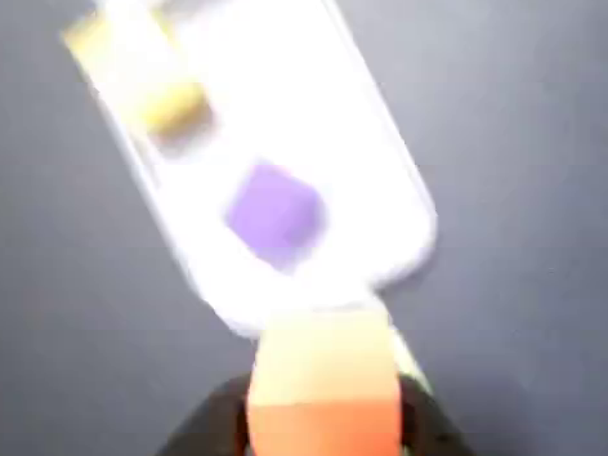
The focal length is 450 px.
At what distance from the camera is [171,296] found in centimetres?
18.4

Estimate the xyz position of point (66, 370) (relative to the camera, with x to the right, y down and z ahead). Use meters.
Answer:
(-0.099, 0.059, 0.196)

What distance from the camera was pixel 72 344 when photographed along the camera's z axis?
19.5 centimetres

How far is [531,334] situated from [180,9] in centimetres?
17.3

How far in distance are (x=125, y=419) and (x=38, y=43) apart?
0.159m

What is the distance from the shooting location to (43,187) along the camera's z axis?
0.637 feet

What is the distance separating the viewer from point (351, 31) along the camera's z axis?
0.515 feet

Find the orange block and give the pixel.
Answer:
(322, 414)

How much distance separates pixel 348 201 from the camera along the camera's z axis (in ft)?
0.534

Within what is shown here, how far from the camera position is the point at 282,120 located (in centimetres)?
16.7

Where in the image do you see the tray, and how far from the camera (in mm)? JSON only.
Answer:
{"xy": [358, 143], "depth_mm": 162}

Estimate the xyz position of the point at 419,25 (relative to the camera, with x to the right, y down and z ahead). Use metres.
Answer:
(0.040, -0.071, 0.152)

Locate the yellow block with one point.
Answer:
(141,77)

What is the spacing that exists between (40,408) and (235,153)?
13.7cm

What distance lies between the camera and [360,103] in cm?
16.1

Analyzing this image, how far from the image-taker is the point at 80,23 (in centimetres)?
18.6

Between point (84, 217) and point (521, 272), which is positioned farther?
point (84, 217)

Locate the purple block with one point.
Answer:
[271, 210]

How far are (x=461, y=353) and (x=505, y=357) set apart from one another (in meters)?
0.014

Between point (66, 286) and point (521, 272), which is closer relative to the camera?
point (521, 272)
